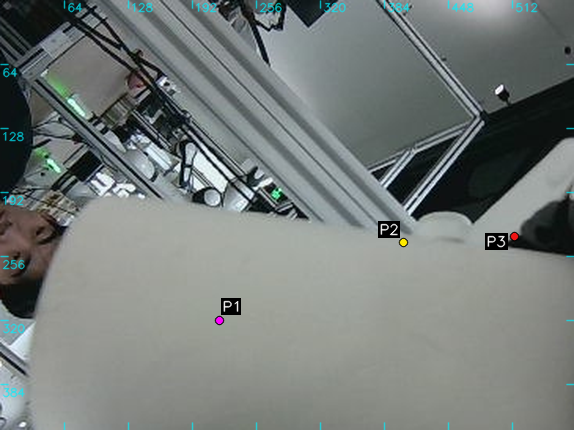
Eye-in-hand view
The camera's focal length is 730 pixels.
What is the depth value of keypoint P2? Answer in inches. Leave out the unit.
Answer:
4.6
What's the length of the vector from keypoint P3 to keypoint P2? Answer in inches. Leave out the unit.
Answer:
0.8
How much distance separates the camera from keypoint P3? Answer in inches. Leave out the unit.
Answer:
4.9
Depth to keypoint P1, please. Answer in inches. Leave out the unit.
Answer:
4.3
